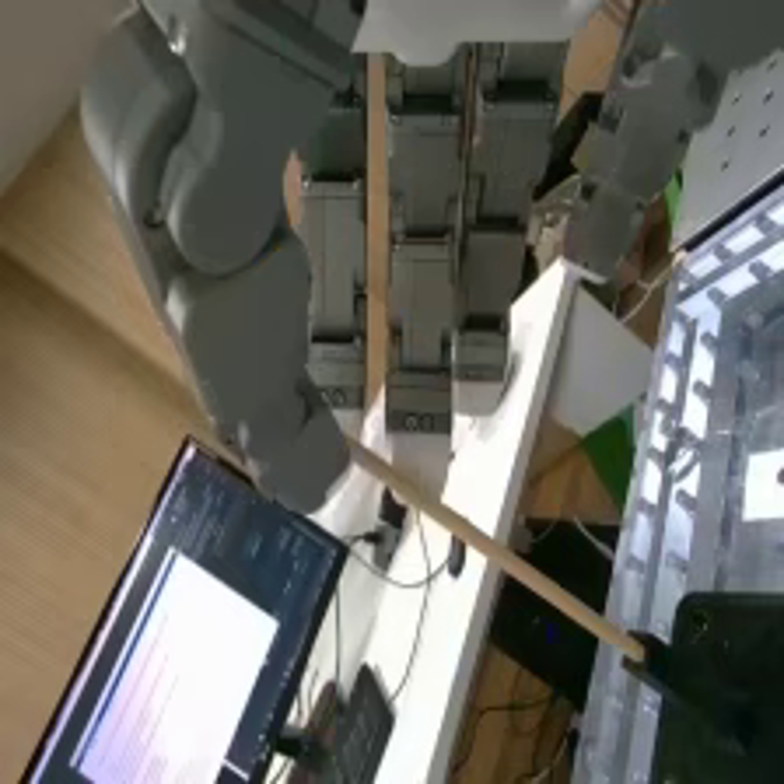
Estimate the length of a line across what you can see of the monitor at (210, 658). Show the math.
True size ≈ 32.1 cm
Opposite edges: (107, 609), (290, 697)
Apparent size = √((290 - 107)² + (697 - 609)²) = 203 px
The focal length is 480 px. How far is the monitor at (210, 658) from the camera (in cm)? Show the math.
Distance from the camera = focal length × true size / apparent size = 480 × 32.1 / 203 = 75.9 cm
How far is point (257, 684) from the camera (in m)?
0.783
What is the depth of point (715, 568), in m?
0.210
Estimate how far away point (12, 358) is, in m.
2.316
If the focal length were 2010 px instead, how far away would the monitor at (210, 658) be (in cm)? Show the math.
Distance from the camera = focal length × true size / apparent size = 2010 × 32.1 / 203 = 317.8 cm
